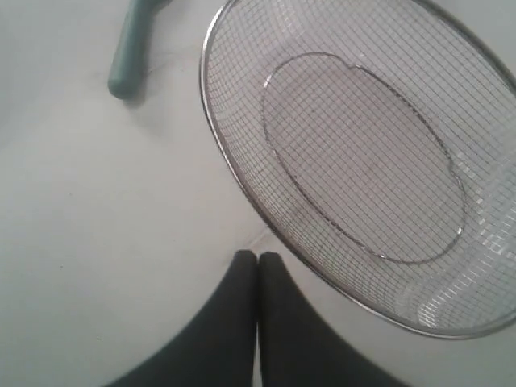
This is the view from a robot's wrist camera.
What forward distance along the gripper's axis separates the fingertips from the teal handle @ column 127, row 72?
24.2 centimetres or so.
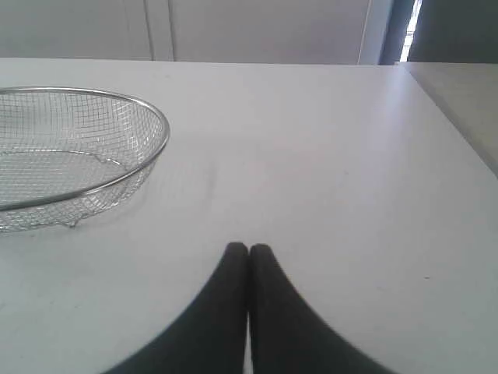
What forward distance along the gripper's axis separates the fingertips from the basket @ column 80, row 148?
33.9 centimetres or so.
